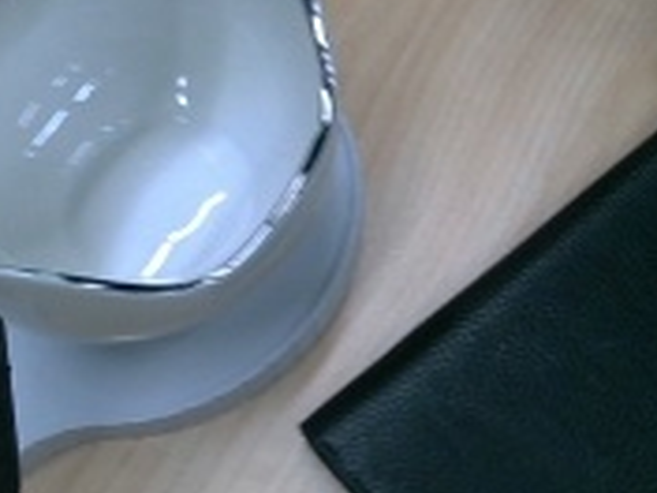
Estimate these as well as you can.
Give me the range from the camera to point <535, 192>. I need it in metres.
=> 0.296 m
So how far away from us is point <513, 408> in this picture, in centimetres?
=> 24.3 cm
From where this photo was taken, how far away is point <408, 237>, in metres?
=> 0.291 m
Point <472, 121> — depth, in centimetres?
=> 31.3 cm
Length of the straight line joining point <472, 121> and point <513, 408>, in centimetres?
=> 11.8 cm
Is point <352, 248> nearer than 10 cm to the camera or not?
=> no
